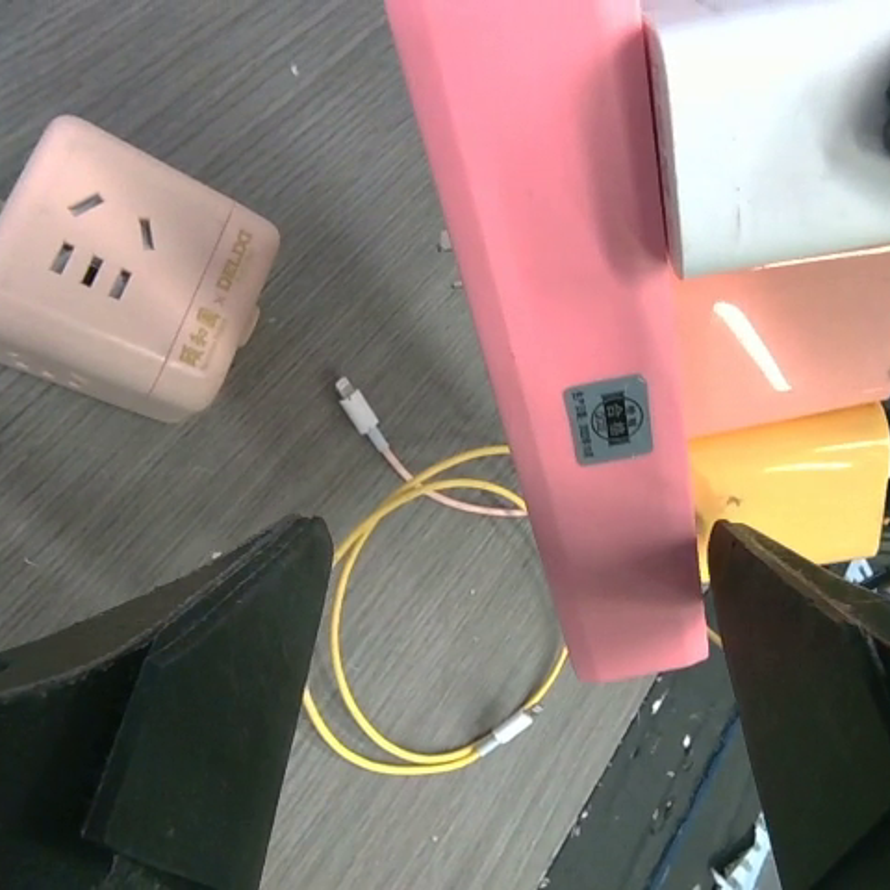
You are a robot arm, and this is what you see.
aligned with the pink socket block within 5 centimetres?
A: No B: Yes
A
